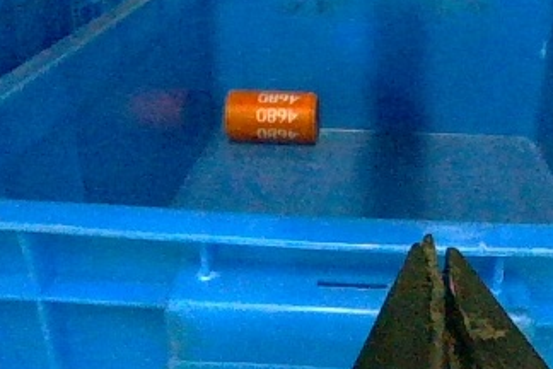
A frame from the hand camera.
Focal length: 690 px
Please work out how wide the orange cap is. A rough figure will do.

around 2 inches

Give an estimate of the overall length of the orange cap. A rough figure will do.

around 3 inches

